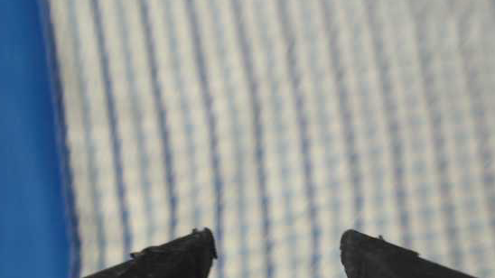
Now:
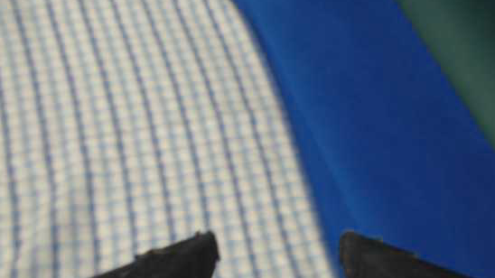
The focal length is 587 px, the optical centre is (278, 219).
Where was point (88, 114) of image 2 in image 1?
[245, 16]
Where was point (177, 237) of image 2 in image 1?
[361, 202]
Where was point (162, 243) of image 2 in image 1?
[343, 208]
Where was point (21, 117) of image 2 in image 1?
[162, 19]
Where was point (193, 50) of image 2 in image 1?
out of view
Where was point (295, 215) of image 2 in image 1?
out of view
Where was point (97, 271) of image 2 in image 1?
[268, 242]
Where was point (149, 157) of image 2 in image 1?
[325, 85]
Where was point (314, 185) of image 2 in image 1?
out of view
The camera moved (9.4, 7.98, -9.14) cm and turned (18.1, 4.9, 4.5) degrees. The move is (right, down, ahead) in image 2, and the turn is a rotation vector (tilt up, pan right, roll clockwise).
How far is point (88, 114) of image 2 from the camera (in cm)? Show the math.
Same point in image 1: (245, 16)
Lens distortion: small
Without the rotation = (245, 16) rotated by (-18.1, -4.9, -4.5) degrees = (189, 213)
Disparity in x = 189 - 88 = 101 px
Pixels from centre = 189 - 278 = -89 px
Depth = (focal length × move right - pixels from centre × move ahead) / disparity = (587 × 9.4 - (-89) × (-9.14)) / 101 = (5517.8 - 813.46) / 101 = 4704.34 / 101 = 46.6 cm
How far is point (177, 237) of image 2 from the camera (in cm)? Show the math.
Same point in image 1: (361, 202)
Lens distortion: small
Without the rotation = (361, 202) rotated by (-18.1, -4.9, -4.5) degrees = (318, 387)
Disparity in y = 387 - 237 = 150 px
Pixels from centre = 387 - 219 = 168 px
Depth = (focal length × move down - pixels from centre × move ahead) / disparity = (587 × 7.98 - 168 × (-9.14)) / 150 = (4684.26 - (-1535.52)) / 150 = 6219.78 / 150 = 41.5 cm
